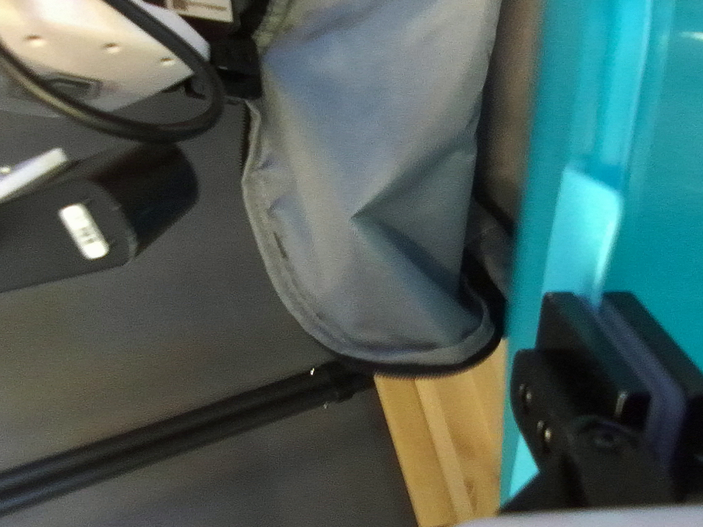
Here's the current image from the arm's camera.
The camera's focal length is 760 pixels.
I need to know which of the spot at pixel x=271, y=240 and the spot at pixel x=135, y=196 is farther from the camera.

the spot at pixel x=271, y=240

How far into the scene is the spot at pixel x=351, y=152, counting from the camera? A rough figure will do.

37 cm

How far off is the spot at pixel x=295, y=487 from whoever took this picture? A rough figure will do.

86 cm

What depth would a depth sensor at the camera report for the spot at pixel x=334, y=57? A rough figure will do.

37 cm

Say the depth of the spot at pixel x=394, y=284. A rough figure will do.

37 cm

